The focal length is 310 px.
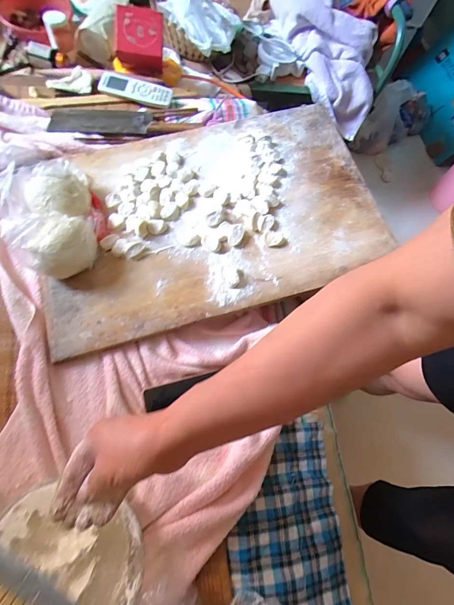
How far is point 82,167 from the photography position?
585 millimetres

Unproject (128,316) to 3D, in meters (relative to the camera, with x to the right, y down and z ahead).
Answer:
(-0.156, 0.022, 0.493)

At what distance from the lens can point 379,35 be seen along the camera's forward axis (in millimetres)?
946

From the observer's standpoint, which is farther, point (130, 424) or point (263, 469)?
point (263, 469)

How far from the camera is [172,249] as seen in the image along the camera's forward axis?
0.534 meters

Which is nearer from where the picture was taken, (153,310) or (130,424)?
(130,424)

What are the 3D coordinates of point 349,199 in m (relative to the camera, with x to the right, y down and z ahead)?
(0.228, -0.192, 0.582)

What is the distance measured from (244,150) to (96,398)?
0.503 m

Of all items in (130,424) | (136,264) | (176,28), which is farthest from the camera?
(176,28)

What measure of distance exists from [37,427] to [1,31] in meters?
1.024

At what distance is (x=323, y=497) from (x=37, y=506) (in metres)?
0.396

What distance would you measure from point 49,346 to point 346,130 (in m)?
1.063

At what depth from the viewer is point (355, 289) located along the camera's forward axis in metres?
0.234

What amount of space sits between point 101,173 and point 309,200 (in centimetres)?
39.1

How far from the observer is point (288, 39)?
936 mm

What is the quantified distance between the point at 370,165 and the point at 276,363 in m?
1.551

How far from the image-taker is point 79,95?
70.7 centimetres

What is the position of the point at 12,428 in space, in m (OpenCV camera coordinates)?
(-0.298, 0.174, 0.434)

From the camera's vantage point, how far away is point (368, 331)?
0.234 meters

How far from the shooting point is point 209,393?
0.256 metres

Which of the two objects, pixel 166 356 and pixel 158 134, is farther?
pixel 158 134

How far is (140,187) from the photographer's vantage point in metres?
0.570

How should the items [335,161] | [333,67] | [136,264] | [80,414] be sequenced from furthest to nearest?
[333,67], [335,161], [136,264], [80,414]
